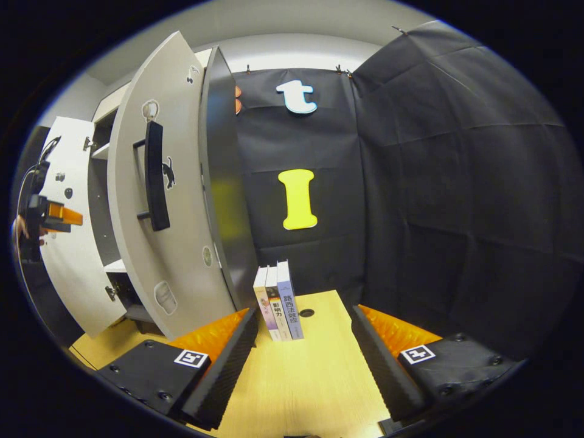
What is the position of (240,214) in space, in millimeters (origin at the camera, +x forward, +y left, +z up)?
(611, 165, 17)

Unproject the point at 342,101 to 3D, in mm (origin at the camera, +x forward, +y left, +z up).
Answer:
(865, -268, 741)

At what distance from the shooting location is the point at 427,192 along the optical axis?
1.907 ft

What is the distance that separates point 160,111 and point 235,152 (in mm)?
440

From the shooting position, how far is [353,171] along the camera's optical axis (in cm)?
91.5

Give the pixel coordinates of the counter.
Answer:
(305, 376)

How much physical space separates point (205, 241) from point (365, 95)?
41.00 inches

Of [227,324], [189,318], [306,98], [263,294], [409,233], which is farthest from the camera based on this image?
[306,98]

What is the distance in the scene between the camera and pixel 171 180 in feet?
0.823

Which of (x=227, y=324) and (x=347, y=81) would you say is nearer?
(x=227, y=324)

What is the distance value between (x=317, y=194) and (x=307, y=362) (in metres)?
0.759

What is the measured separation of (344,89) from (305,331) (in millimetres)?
1334

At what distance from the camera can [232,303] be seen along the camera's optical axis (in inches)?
16.59

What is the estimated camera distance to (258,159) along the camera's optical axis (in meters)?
0.806

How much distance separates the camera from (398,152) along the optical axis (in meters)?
0.680

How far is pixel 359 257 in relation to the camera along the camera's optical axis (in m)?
0.981

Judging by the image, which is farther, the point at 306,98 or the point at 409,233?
the point at 306,98

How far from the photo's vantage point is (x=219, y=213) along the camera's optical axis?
41.8 centimetres
